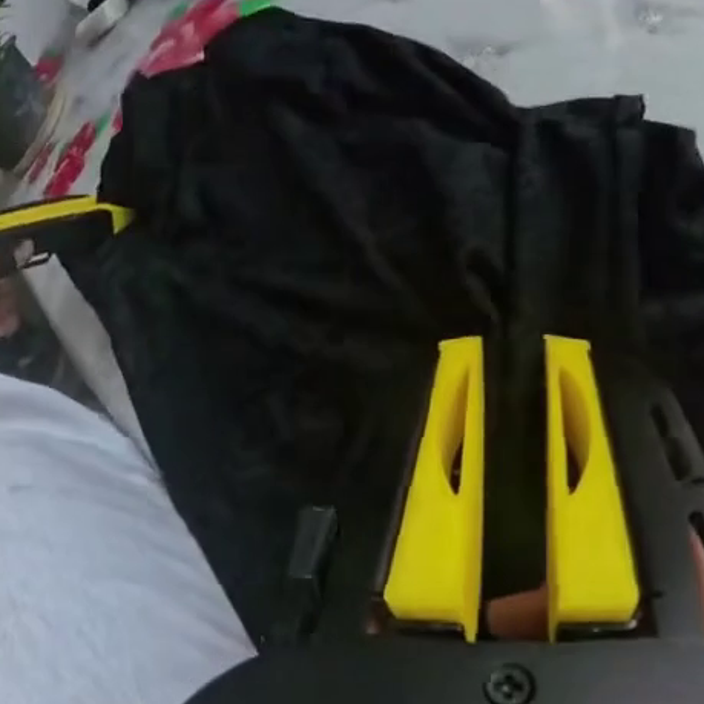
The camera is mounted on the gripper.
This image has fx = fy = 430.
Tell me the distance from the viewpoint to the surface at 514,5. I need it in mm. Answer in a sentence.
From where the picture was taken, the surface at 514,5 is about 276mm away.
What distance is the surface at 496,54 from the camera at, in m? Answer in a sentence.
In camera coordinates, the surface at 496,54 has a depth of 0.275m.
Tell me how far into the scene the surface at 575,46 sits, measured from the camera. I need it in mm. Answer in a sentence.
From the lens, the surface at 575,46 is about 242mm away.
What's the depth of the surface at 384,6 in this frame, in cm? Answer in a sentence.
The surface at 384,6 sits 34.9cm from the camera.
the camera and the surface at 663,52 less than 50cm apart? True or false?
true
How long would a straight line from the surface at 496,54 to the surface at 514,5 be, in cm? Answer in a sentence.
The direct distance between the surface at 496,54 and the surface at 514,5 works out to 6.5cm.
